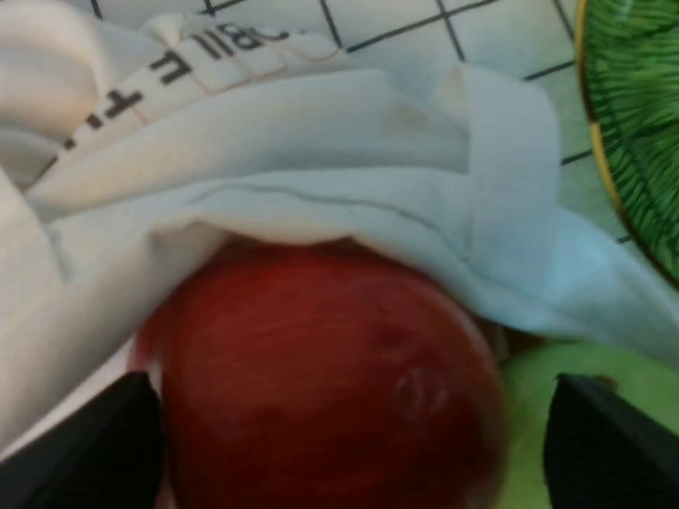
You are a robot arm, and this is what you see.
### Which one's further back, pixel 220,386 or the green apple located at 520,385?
green apple located at 520,385

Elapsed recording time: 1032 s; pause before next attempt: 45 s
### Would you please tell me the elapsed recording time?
The elapsed recording time is 1032 s.

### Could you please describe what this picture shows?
A close-up of a shiny, rounded fruit-like object partly tucked into a white fabric bag with printed lettering, with a green rounded object and a gold-rimmed green dish nearby and dark gripper fingers at the lower edges.

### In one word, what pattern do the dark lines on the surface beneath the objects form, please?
Grid

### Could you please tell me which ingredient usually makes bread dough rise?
Yeast

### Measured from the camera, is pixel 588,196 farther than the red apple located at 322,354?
yes

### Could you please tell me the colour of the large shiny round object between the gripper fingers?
It is dark red.

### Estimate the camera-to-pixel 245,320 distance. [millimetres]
118

